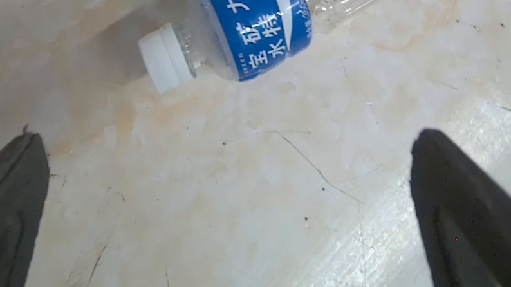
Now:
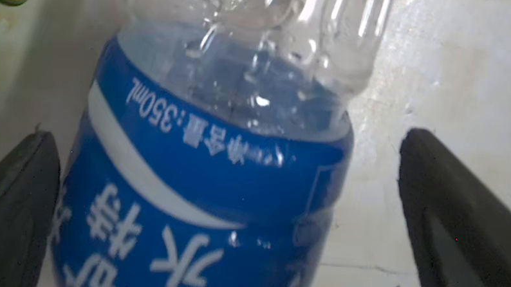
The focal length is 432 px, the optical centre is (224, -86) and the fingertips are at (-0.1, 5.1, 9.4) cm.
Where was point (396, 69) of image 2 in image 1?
[372, 79]
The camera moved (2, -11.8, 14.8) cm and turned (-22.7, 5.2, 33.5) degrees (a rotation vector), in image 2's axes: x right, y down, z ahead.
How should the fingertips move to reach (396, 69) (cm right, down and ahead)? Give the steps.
Match in image 1: (372, 79)
Lens distortion: small
With the camera's turn undone = (372, 79) rotated by (22.7, -5.2, -33.5) degrees = (342, -183)
Shift in y = -183 - 69 = -252 px
Pixels from centre = -183 - (-86) = -97 px
Depth = (focal length × move down - pixels from centre × move ahead) / shift = (432 × (-11.8) - (-97) × 14.8) / (-252) = (-5097.6 - (-1435.6)) / (-252) = -3662 / (-252) = 14.5 cm
Right of the camera ≈ 5.8 cm
Down from the camera ≈ 4.9 cm
From the fingertips = (right, down, depth) - fingertips = (5.8, 4.9, 14.5) - (-0.1, 5.1, 9.4) = (5.9, -0.2, 5.1) cm
Between the fingers? no
